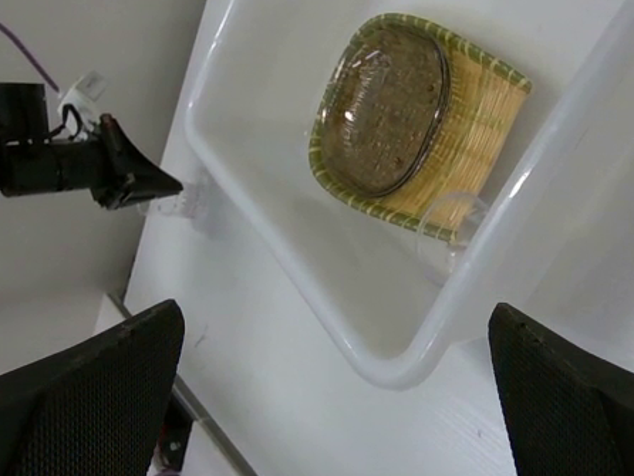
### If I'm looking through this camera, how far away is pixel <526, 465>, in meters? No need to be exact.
0.11 m

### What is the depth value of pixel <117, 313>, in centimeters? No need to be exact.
95 cm

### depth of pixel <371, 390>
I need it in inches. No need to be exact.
20 in

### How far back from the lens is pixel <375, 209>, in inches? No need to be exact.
18 in

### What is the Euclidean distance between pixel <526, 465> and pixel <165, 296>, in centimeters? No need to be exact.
77 cm

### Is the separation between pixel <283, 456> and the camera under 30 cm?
no

